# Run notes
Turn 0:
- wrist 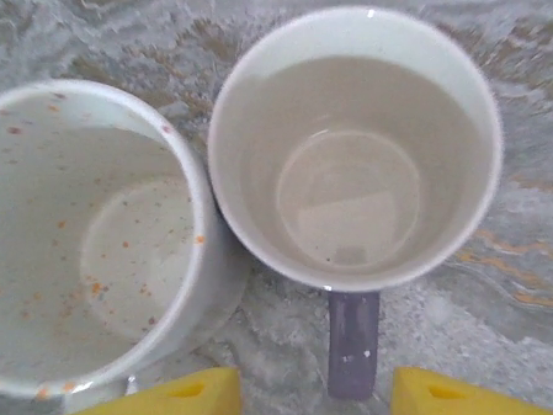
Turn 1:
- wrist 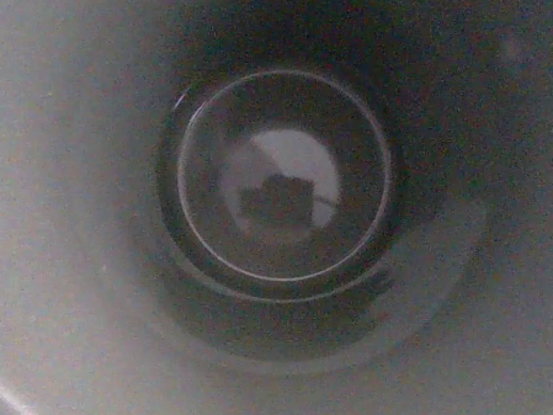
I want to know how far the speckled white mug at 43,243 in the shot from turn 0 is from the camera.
about 198 mm
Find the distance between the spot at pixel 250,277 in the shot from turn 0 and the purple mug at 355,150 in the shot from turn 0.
about 77 mm
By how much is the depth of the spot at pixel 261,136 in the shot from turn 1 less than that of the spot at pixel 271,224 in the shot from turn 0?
75 mm
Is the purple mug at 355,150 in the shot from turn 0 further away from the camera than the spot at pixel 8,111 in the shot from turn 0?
yes
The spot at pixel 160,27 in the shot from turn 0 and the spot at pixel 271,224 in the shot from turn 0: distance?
about 124 mm
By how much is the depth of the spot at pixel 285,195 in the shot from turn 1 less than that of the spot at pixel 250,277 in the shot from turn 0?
81 mm
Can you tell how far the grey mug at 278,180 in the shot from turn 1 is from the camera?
about 141 mm
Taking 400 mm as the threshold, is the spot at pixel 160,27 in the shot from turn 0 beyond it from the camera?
no
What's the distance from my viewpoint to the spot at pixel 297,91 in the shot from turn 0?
about 178 mm
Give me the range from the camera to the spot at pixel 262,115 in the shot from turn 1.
about 138 mm
